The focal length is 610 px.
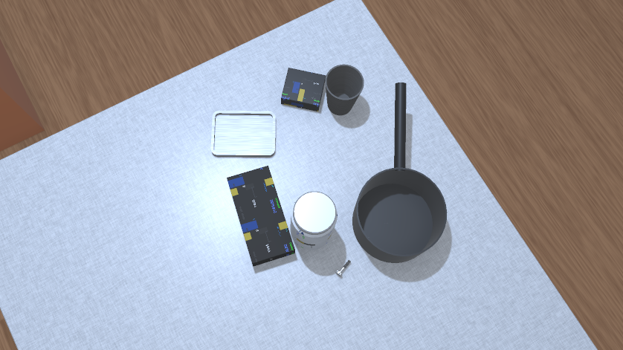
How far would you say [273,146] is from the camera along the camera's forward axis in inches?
48.77

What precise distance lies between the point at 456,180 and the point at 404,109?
0.200 m

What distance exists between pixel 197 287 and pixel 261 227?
0.167 metres

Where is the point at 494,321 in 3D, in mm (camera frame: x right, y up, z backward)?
(352, -283, -1165)

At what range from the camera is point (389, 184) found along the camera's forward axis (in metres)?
1.233

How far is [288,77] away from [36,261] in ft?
2.007

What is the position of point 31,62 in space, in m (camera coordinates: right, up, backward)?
(-1.013, 0.409, -2.203)

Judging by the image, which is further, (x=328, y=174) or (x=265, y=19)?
(x=265, y=19)

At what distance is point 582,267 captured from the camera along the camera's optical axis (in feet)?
6.784

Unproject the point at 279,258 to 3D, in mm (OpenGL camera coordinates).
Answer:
(-63, -162, -1180)

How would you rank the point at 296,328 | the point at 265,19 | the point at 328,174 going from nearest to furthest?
the point at 296,328 < the point at 328,174 < the point at 265,19

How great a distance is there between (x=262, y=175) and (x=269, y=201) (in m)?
0.056

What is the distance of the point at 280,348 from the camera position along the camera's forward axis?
1134mm

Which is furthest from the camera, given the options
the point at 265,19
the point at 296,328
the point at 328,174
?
the point at 265,19

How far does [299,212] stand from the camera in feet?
3.468

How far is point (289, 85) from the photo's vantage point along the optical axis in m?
1.258

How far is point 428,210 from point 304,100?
33.9 cm

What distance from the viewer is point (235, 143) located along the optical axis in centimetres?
124.6

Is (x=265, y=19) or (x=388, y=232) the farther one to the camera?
(x=265, y=19)

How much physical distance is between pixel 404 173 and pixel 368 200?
0.327 ft

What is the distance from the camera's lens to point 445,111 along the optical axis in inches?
87.27

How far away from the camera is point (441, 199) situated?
1.138m
